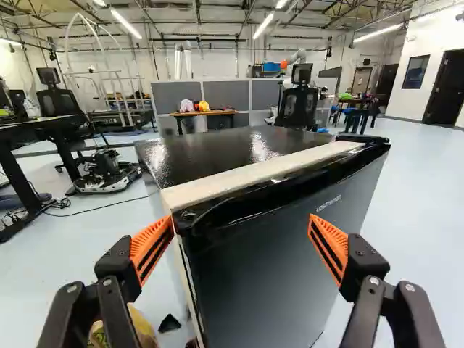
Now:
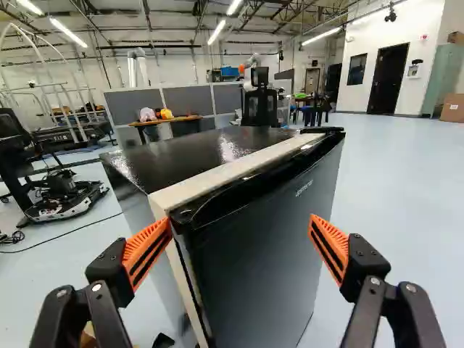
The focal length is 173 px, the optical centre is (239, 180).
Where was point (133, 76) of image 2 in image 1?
[178, 68]
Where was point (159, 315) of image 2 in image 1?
[170, 297]
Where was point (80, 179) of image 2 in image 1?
[123, 159]
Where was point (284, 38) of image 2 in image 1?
[335, 33]
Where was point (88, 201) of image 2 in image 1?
[126, 180]
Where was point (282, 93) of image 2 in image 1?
[324, 93]
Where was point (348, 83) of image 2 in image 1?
[403, 87]
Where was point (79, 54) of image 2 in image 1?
[134, 44]
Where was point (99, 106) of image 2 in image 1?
[146, 94]
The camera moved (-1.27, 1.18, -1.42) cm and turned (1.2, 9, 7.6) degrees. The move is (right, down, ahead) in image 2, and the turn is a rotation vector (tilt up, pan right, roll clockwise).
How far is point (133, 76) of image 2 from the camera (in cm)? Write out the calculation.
In image 1: (178, 68)
Lens distortion: small
With the camera's turn undone = (178, 68) rotated by (-1.2, -9, -7.6) degrees = (131, 76)
Shift in x = 131 - 133 = -2 px, too small to triangulate
Depth by eye ≈ 255.0 cm
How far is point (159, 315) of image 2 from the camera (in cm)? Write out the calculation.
In image 1: (170, 297)
Lens distortion: small
With the camera's turn undone = (170, 297) rotated by (-1.2, -9, -7.6) degrees = (153, 322)
Shift in y = 322 - 315 = 7 px, too small to triangulate
Depth by eye ≈ 78.9 cm
